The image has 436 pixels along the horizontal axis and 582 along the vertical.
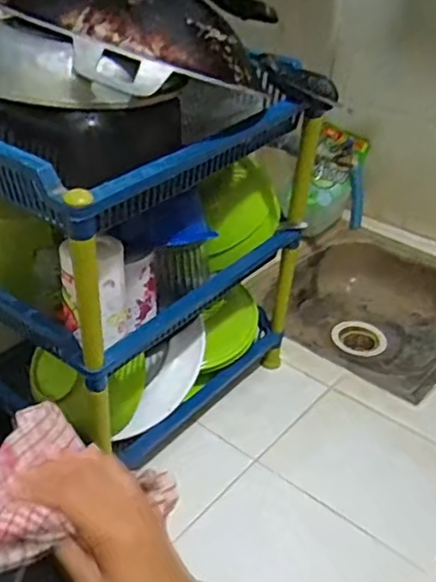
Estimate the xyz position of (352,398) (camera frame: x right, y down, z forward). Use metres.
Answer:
(0.210, 0.170, 0.934)

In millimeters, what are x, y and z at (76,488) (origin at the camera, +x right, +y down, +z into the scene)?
(-84, 116, 333)

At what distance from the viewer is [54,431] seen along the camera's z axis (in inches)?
15.59

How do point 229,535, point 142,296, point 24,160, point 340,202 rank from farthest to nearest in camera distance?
point 340,202, point 229,535, point 142,296, point 24,160

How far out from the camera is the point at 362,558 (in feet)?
2.29

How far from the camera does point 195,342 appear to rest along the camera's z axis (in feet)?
2.56

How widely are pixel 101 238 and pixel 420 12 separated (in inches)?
33.36

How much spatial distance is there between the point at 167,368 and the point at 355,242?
702 millimetres

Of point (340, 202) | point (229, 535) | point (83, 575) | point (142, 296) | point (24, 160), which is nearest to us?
point (83, 575)

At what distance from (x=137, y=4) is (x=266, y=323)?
50.7cm

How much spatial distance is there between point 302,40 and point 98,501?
0.99m

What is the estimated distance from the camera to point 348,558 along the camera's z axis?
2.302 ft

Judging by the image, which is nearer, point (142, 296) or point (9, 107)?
point (9, 107)

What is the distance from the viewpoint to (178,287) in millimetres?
711

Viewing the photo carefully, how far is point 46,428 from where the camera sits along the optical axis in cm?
39.2

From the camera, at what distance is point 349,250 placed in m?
1.34

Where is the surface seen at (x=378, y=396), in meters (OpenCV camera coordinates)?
(0.250, 0.167, 0.932)

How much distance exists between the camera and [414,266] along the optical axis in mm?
1302

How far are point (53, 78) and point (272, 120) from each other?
10.48 inches

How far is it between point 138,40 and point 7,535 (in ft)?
1.29

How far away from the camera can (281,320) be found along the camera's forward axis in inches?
35.35

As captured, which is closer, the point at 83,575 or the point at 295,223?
the point at 83,575

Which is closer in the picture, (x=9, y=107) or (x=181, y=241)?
(x=9, y=107)
